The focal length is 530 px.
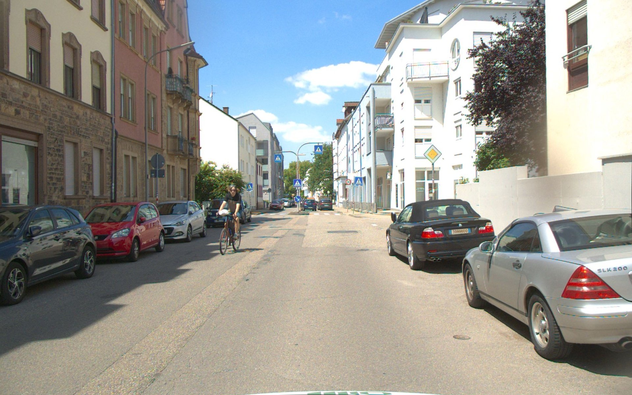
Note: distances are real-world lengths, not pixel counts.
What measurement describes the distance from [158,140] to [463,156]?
65.6ft

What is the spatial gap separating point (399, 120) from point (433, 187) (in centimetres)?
578

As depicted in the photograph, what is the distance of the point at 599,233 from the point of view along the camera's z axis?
505 centimetres

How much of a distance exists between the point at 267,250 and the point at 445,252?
19.8 feet

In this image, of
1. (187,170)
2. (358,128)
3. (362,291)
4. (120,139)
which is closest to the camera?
(362,291)

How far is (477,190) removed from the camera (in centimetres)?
1698

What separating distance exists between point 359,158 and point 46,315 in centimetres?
5148

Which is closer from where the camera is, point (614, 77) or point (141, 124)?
point (614, 77)

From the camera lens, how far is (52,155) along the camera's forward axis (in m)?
17.3

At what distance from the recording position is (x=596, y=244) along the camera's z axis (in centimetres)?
475

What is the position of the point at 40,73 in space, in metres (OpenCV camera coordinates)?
(-8.99, -3.69, 17.02)

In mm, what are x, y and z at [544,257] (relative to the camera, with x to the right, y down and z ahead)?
(2162, 582, 5153)

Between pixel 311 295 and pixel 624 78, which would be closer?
pixel 311 295

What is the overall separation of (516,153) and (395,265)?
9761 millimetres

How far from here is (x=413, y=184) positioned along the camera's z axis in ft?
131

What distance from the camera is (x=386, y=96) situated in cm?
4586

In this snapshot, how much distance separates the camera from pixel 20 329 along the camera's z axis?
639 cm

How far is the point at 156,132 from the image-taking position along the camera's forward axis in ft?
95.1

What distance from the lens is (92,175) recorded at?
66.8 feet

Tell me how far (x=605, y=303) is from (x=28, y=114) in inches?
643

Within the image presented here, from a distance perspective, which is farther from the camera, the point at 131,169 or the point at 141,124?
the point at 141,124

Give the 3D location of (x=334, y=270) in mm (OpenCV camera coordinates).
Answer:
(290, 1514, 11123)

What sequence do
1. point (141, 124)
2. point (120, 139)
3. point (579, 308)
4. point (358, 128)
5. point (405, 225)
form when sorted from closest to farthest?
1. point (579, 308)
2. point (405, 225)
3. point (120, 139)
4. point (141, 124)
5. point (358, 128)
